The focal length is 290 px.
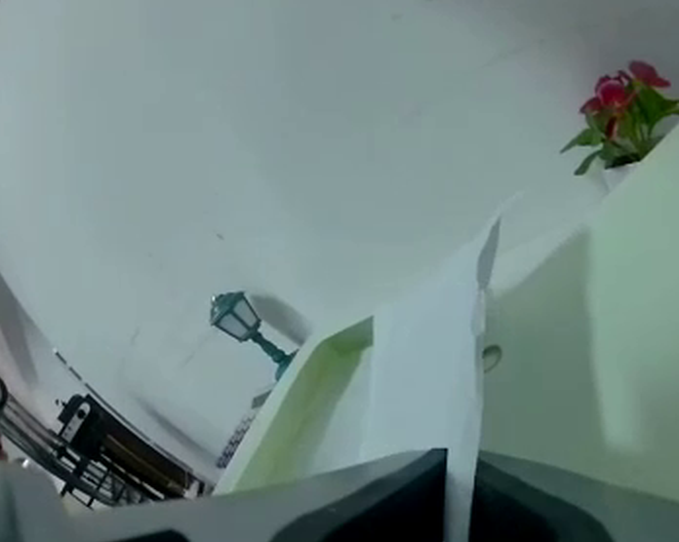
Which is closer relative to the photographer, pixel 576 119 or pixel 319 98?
pixel 576 119

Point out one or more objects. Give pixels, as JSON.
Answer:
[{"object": "paper", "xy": [424, 385]}]

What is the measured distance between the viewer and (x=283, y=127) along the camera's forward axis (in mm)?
390

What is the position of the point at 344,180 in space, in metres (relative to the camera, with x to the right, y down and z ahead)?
(0.003, -0.117, 0.391)

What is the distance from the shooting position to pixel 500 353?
20.4 cm

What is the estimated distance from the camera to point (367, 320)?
335 mm

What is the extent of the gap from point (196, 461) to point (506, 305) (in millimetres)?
1768

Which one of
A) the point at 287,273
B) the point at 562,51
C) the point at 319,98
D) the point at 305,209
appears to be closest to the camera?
the point at 562,51

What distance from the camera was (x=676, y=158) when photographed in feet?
0.376

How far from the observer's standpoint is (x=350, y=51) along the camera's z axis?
0.315 m

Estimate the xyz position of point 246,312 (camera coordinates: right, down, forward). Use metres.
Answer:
(-0.155, 0.066, 0.511)

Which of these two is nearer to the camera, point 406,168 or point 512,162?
point 512,162

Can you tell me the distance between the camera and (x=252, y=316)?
0.518 m

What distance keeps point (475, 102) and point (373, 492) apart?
0.355 metres

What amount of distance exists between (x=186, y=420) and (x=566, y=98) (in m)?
1.387

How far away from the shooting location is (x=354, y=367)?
34.7 cm

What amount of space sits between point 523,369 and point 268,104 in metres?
0.421

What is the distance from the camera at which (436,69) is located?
0.285m
